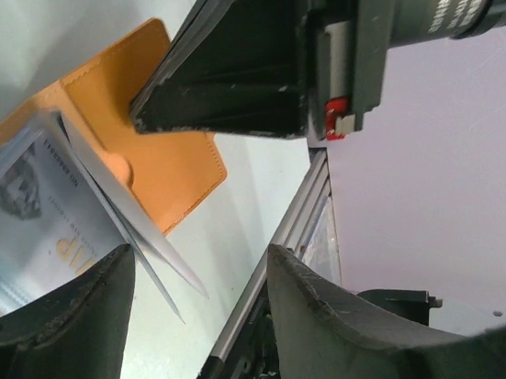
[request] Whether the orange-tan bifold card holder located at (168, 166) is to the gripper's right. (yes/no)
[reply] No
[request] How far in the gripper's pointing direction does the orange-tan bifold card holder located at (168, 166) lie beyond the fingertips in centimeters? Roughly is fine.
[reply] 7
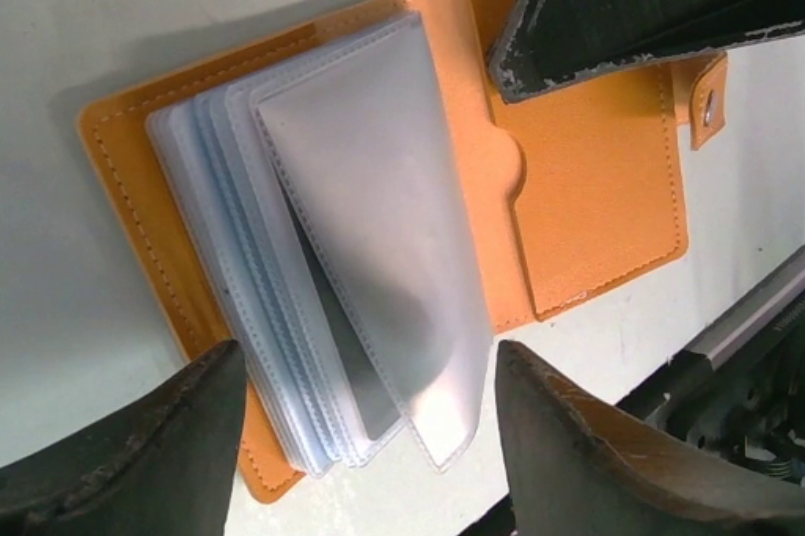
[request] Whether the orange-tan bifold card holder located at (565, 156) is to the gripper's right. (yes/no)
[reply] Yes
[request] How far in the gripper's pointing direction does the orange-tan bifold card holder located at (565, 156) lie beyond the fingertips in centimeters? Roughly is fine.
[reply] 7
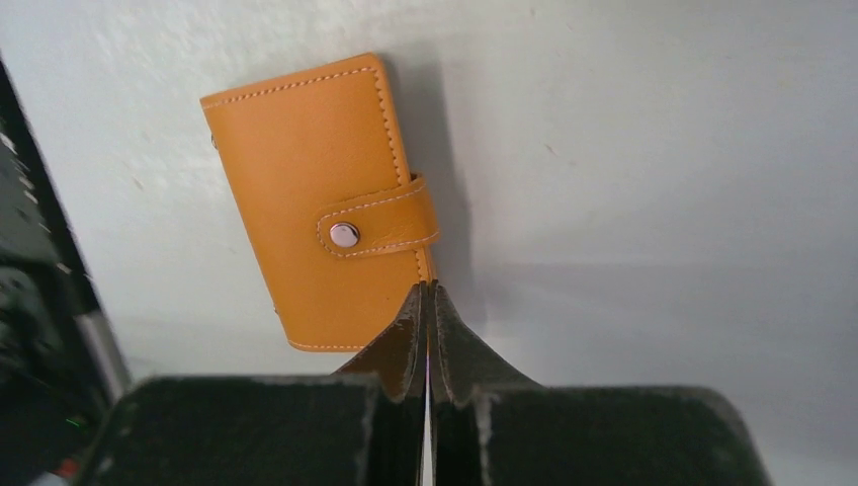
[request] Whether the orange-tan bifold card holder located at (332, 197) is to the gripper's right. (yes/no)
[reply] No
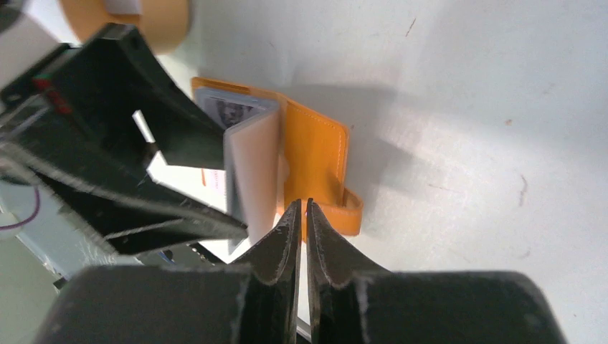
[request] Whether the orange-tan bifold card holder located at (285, 143) is to the gripper's right. (yes/no)
[reply] No
